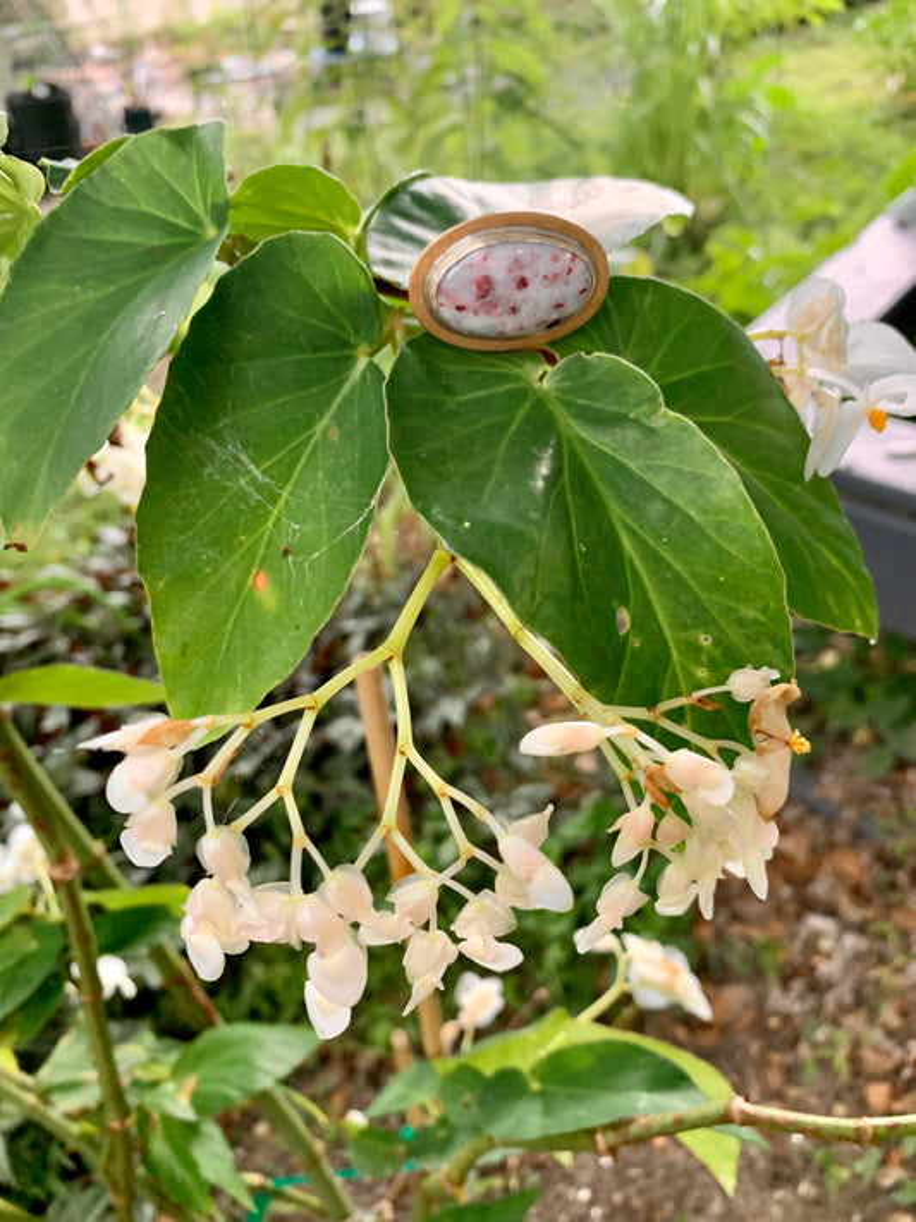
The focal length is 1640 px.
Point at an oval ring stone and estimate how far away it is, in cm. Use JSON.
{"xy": [509, 281], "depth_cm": 34.5}
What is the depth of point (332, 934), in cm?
33.4
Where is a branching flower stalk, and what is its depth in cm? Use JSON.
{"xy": [342, 910], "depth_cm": 33.7}
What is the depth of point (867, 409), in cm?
38.3
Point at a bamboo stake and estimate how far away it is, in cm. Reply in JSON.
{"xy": [380, 784], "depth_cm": 55.7}
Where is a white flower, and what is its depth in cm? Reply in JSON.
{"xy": [146, 736], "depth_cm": 33.1}
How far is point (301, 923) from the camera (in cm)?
33.3
